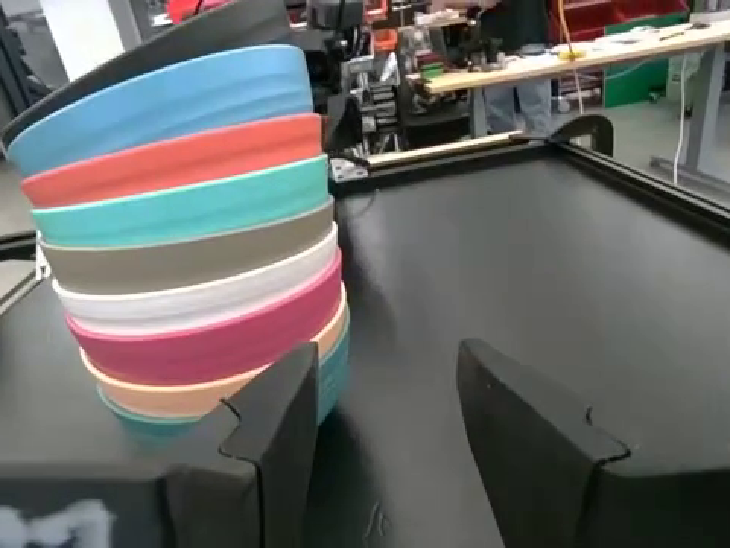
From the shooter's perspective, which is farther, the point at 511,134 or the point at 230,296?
the point at 511,134

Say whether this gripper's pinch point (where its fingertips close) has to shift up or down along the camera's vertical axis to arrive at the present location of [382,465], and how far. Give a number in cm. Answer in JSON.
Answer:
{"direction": "down", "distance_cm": 8.9}

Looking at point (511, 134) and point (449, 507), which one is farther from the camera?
point (511, 134)

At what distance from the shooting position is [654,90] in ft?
13.129

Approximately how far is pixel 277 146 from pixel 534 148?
619 mm

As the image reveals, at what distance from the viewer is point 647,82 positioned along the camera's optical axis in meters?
3.971

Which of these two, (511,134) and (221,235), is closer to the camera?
(221,235)

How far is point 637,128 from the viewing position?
3582mm

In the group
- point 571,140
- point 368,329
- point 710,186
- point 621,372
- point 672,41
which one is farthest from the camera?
point 710,186

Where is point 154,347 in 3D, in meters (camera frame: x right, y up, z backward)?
(-0.088, -0.031, -0.198)

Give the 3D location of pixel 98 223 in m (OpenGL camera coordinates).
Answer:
(-0.102, 0.019, -0.180)

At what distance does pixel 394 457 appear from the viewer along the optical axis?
0.914 feet

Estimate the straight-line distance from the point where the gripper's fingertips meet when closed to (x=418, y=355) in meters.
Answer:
0.254

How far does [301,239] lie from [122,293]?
7.8 cm

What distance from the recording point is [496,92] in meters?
2.546

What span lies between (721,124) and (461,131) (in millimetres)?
2149

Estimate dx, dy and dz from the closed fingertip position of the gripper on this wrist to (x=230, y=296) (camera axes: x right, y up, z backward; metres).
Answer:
(-0.061, 0.010, -0.092)

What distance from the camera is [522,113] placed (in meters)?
2.584

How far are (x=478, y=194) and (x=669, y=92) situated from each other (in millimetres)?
4084

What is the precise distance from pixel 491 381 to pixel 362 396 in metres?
0.251

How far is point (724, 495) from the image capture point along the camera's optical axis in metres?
0.041

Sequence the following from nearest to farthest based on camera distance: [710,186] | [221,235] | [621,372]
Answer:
[221,235], [621,372], [710,186]

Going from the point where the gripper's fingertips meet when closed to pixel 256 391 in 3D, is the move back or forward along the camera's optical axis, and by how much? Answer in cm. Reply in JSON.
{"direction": "back", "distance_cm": 3.3}

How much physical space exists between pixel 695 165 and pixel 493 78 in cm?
136.9

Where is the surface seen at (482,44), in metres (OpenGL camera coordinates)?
(0.567, 1.110, -2.390)

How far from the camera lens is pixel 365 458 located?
280 millimetres

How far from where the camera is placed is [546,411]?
0.071m
